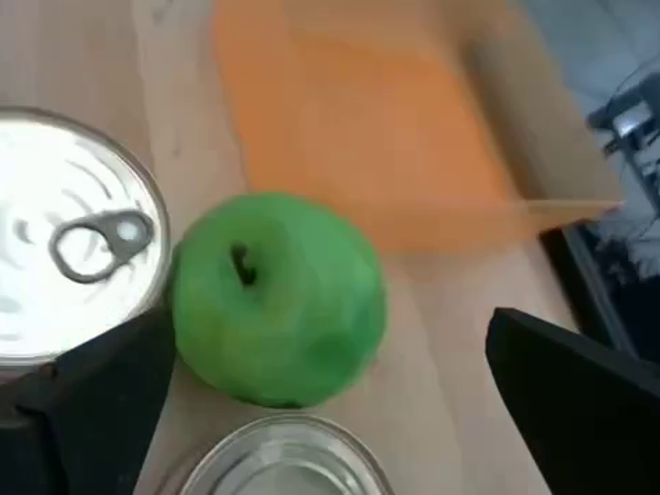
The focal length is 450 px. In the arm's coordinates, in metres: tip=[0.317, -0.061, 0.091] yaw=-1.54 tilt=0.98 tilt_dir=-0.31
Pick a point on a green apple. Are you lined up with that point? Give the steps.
Green apple: at (277, 317)
Spot straight below the gripper: (276, 357)
Gap right in the image ≈ -0.002 m
Gap up in the image ≈ 0.010 m
Image right, in the arm's axes = (cos(yaw), sin(yaw)) = (cos(-1.54), sin(-1.54)) = (0.031, -1.000)
Image up, in the arm's axes = (-sin(yaw), cos(yaw)) = (1.000, 0.031)
Move = gap right · image right + gap up · image up = -0.002 · (0.031, -1.000) + 0.010 · (1.000, 0.031) = (0.010, 0.002) m
Goal = tip + move = (0.317, -0.061) + (0.010, 0.002) = (0.327, -0.059) m
Distance to move = √(0.010² + 0.002²) = 0.010 m
Lined up (within 0.02 m)? 0.010 < 0.02, so yes
